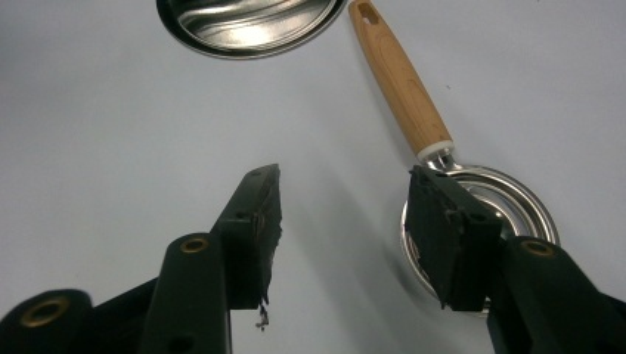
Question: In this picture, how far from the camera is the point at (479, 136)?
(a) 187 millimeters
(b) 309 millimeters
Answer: a

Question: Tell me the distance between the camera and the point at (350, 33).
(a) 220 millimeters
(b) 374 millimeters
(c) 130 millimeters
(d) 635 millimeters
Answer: a

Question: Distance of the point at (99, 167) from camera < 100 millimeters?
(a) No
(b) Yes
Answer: a

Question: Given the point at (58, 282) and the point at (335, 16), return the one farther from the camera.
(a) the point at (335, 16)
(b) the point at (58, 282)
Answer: a

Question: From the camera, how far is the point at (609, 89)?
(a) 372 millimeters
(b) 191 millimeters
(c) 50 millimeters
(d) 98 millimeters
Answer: b

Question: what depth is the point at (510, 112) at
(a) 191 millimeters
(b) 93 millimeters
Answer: a

